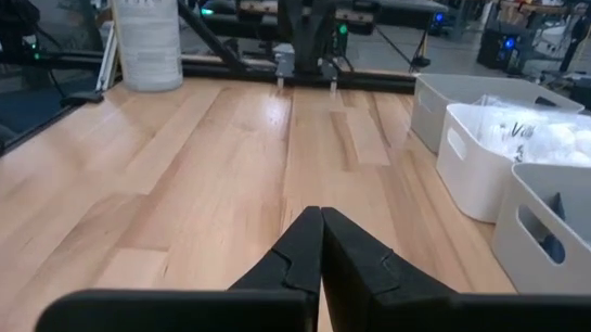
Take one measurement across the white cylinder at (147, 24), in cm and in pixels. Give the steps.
Physical size ~ 10.0 cm
Edges: (116, 28), (177, 21)
Apparent size = sqrt((177 - 116)**2 + (28 - 21)**2) = 61 px
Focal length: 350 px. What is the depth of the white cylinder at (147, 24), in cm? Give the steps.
Depth = focal length * physical size / apparent size = 350 * 10.0 / 61 = 57.4 cm
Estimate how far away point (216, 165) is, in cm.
42.4
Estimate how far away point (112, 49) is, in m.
0.64
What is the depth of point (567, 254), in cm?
23.1
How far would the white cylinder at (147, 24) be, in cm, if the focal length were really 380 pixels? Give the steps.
Depth = focal length * physical size / apparent size = 380 * 10.0 / 61 = 62.3 cm
